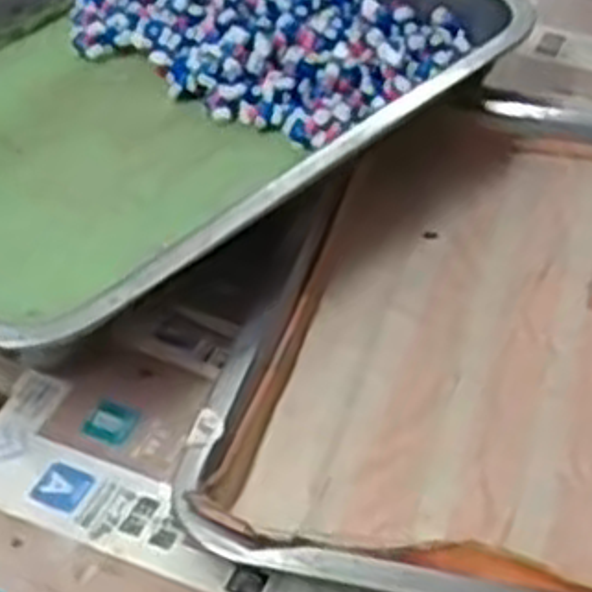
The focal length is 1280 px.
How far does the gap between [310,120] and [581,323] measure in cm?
16.7

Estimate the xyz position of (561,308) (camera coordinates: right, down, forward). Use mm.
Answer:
(118, 6, 567)

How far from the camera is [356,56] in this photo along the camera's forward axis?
0.630 metres

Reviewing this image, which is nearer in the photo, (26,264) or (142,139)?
(26,264)

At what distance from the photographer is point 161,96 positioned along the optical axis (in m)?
0.651

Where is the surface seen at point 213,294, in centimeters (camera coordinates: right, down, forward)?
(-3.7, -0.1, 57.3)

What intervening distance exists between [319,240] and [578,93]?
16.6 centimetres

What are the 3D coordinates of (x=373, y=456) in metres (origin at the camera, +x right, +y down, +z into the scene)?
(0.031, 0.063, 0.507)

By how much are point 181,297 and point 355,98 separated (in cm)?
13.6

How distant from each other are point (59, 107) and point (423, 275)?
0.209 metres

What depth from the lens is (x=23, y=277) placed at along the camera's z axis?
565 millimetres

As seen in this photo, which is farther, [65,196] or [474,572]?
[65,196]

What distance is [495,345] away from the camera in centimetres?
55.1

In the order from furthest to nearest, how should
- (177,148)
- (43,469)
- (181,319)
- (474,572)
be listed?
(177,148) > (181,319) > (43,469) > (474,572)

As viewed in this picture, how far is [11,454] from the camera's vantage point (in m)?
0.515

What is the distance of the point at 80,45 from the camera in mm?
678

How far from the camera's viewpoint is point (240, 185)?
1.967 ft

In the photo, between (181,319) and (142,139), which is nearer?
(181,319)

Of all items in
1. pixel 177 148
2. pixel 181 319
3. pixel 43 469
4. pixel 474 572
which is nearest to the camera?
pixel 474 572

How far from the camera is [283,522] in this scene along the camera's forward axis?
0.495m

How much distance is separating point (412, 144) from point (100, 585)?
279 mm

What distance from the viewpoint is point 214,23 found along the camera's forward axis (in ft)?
2.161

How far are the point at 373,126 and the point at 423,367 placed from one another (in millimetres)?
111
